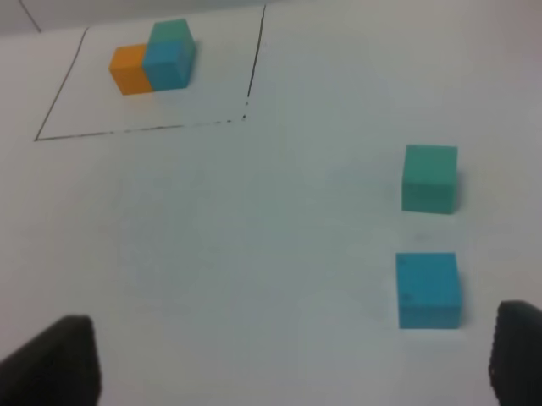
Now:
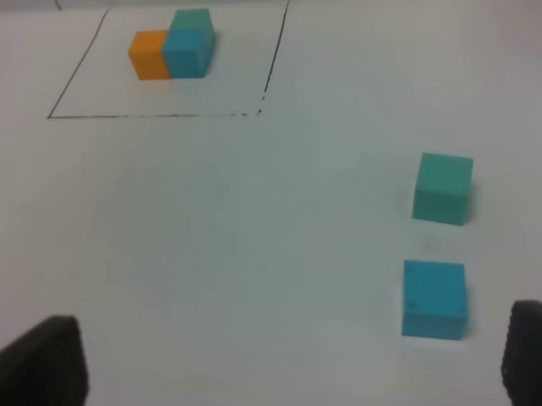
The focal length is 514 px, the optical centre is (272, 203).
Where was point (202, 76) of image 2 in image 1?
[185, 86]
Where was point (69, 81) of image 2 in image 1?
[53, 102]
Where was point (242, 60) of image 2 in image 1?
[223, 67]
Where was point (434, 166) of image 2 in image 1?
[418, 156]
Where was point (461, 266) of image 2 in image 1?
[453, 254]
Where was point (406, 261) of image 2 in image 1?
[397, 254]
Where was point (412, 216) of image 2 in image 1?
[402, 208]
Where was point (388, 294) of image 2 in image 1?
[383, 289]
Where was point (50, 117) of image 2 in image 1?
[37, 139]
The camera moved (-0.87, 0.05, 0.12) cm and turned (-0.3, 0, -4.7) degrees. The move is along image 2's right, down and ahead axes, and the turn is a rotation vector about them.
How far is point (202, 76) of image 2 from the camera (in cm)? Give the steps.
Same point in image 1: (185, 86)
Lens distortion: small
Without the rotation = (185, 86) rotated by (0.3, 0, 4.7) degrees = (195, 76)
Disparity in x = 195 − 202 = -7 px, too small to triangulate
Depth by eye ≈ 57.5 cm
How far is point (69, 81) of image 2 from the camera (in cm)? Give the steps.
Same point in image 1: (53, 102)
Lens distortion: small
Without the rotation = (53, 102) rotated by (0.3, 0, 4.7) degrees = (62, 82)
Disparity in x = 62 − 69 = -7 px, too small to triangulate
Depth by eye ≈ 60.3 cm
